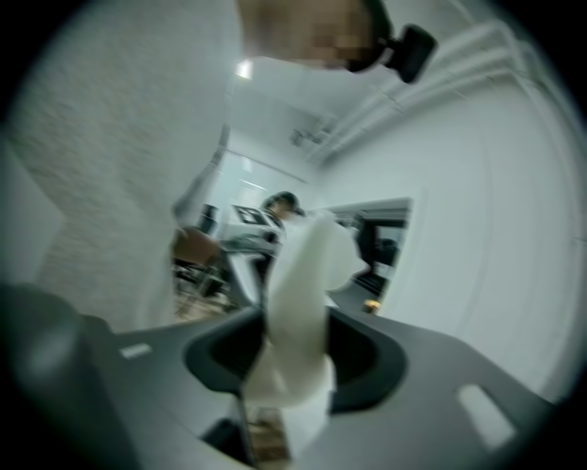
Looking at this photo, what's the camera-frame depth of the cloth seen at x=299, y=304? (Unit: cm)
approximately 9 cm
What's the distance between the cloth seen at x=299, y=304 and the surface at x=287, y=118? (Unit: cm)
approximately 342 cm
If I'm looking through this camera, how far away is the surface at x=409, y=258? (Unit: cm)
approximately 77 cm
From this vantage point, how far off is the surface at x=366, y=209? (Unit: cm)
approximately 150 cm
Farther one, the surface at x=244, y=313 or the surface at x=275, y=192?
the surface at x=275, y=192
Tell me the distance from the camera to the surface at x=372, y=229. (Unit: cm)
approximately 159 cm
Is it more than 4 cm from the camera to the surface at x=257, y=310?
yes
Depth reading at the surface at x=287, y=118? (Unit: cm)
approximately 240 cm
